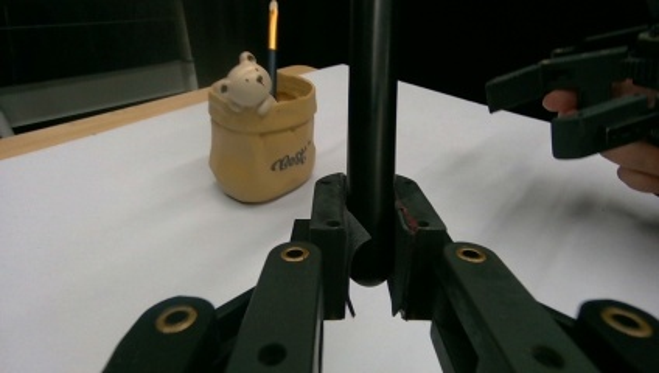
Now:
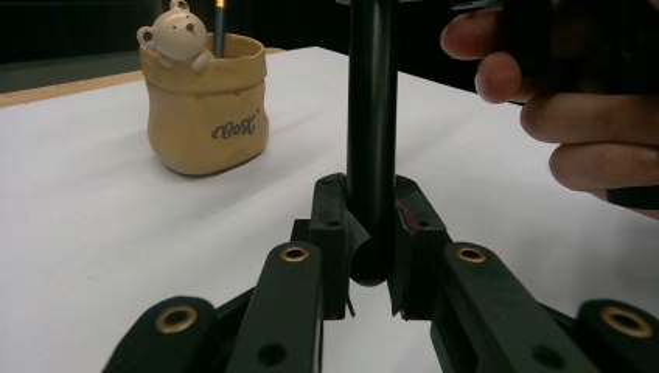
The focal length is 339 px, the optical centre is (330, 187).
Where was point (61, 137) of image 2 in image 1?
[130, 167]
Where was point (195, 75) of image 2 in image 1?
[260, 118]
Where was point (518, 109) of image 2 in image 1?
[545, 126]
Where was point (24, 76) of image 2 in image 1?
[61, 93]
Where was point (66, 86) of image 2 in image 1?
[120, 112]
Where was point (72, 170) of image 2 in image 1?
[146, 198]
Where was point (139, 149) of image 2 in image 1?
[199, 177]
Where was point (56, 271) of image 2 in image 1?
[152, 293]
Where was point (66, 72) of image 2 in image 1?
[98, 87]
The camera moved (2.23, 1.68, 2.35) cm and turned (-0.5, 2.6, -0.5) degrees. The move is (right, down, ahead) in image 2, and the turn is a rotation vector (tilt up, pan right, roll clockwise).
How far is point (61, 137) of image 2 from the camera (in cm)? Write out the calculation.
Same point in image 1: (130, 167)
Lens distortion: small
Corrected for the turn = (130, 167) rotated by (0.5, -2.6, 0.5) degrees = (109, 162)
Shift in x = 109 - 61 = 48 px
Pixels from centre = 109 - 330 = -221 px
Depth = (focal length · move right - pixels from centre · move ahead) / shift = (339 · 2.23 - (-221) · 2.35) / 48 = (755.97 - (-519.35)) / 48 = 1275.32 / 48 = 26.6 cm
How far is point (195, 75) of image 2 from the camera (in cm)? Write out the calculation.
Same point in image 1: (260, 118)
Lens distortion: small
Corrected for the turn = (260, 118) rotated by (0.5, -2.6, 0.5) degrees = (244, 113)
Shift in x = 244 - 195 = 49 px
Pixels from centre = 244 - 330 = -86 px
Depth = (focal length · move right - pixels from centre · move ahead) / shift = (339 · 2.23 - (-86) · 2.35) / 49 = (755.97 - (-202.1)) / 49 = 958.07 / 49 = 19.6 cm
